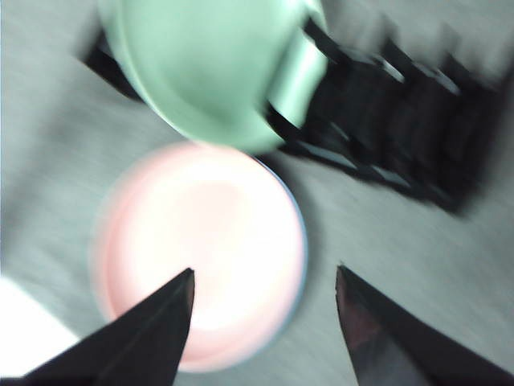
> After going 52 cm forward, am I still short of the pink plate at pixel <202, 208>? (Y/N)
N
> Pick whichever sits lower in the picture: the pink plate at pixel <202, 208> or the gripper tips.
the gripper tips
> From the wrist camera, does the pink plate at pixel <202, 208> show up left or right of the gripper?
left
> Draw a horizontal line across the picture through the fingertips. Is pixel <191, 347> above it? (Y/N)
N
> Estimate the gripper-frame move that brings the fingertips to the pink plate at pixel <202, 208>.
left by 6.4 cm, down by 8.1 cm, forward by 24.2 cm
